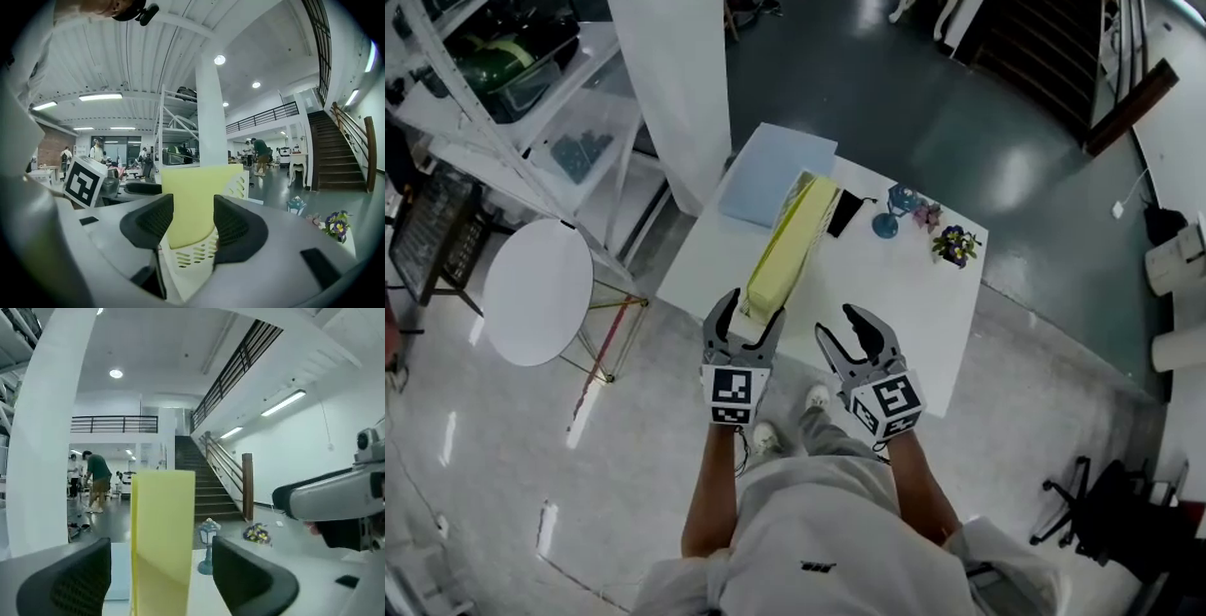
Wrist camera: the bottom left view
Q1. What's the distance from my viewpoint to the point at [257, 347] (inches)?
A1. 100.4 inches

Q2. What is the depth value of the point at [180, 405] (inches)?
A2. 283.9 inches

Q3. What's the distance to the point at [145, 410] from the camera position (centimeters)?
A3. 668.5 centimeters

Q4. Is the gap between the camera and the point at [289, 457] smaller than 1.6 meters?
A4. no

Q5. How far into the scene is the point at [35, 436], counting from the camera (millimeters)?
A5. 473 millimeters

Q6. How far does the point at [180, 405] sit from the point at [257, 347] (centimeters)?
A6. 503.9 centimeters

